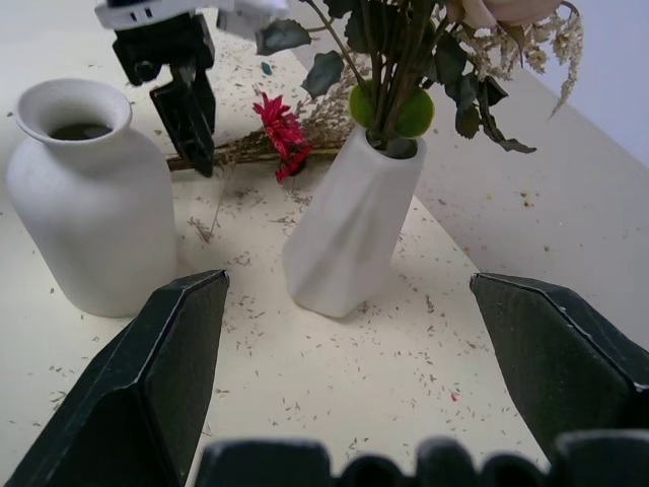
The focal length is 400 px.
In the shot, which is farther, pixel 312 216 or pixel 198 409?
pixel 312 216

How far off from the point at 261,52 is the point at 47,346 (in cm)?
21.9

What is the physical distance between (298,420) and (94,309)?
0.498 ft

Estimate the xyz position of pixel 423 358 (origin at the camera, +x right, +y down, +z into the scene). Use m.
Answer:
(0.082, 0.091, 0.317)

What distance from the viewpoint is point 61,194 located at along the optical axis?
18.3 centimetres

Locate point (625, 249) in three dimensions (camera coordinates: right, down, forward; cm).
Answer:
(36.5, 0.7, 47.2)

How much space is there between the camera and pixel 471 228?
1.382 ft

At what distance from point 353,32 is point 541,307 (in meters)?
0.152

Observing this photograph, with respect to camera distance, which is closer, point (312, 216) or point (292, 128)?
point (312, 216)

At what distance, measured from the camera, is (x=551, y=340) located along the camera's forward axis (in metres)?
0.072

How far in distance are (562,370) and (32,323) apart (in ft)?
0.957

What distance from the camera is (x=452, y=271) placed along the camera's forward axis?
37.9cm

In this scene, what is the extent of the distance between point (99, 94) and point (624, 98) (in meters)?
0.637

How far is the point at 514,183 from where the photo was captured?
0.491 m

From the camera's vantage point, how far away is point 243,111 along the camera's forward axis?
43.2 cm

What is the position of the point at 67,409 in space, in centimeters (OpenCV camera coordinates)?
(-3.5, 2.3, 5.5)

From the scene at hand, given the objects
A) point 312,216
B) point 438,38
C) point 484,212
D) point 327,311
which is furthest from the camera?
point 484,212

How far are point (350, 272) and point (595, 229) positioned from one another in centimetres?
37.9

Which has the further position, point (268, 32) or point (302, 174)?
point (302, 174)

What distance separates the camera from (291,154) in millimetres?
368

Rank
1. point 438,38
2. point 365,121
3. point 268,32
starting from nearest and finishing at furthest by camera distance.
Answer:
point 438,38 < point 268,32 < point 365,121

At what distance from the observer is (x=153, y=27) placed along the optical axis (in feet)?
0.834

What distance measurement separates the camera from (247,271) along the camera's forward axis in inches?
12.57
